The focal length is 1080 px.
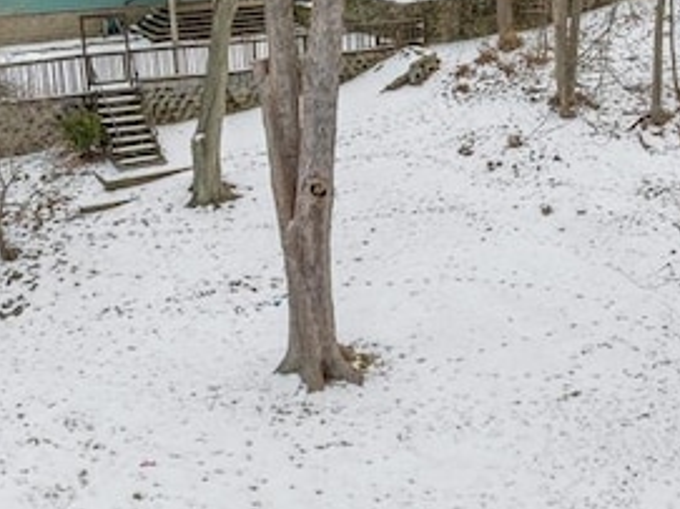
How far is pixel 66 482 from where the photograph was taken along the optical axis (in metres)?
11.5

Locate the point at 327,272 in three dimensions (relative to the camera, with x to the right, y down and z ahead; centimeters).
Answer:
(-12, 20, 1269)

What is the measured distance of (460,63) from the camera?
77.2 ft

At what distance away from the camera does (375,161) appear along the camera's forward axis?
65.3 ft

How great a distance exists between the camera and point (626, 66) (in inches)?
859

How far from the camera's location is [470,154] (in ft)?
64.1

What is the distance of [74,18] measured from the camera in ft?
96.6

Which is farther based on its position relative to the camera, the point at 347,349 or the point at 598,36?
the point at 598,36

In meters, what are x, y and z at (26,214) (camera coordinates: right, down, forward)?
(-5.37, -0.72, 19.54)

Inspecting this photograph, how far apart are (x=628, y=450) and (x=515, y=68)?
518 inches

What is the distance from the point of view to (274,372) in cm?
1325

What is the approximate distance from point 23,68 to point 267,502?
56.3 ft

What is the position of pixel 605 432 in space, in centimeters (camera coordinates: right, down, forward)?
(283, 189, 1126)

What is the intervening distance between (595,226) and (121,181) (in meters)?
8.80

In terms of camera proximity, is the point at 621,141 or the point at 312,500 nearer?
the point at 312,500

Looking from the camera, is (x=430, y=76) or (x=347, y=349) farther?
(x=430, y=76)

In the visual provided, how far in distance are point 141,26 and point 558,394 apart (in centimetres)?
2030

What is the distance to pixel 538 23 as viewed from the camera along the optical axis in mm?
25254

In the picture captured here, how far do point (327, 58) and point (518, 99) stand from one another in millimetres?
10126

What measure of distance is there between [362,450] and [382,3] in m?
16.5

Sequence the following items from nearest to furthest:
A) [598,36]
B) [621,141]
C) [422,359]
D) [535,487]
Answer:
[535,487] → [422,359] → [621,141] → [598,36]

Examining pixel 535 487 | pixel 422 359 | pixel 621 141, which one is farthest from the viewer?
pixel 621 141

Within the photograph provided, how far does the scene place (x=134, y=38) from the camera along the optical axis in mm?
28974
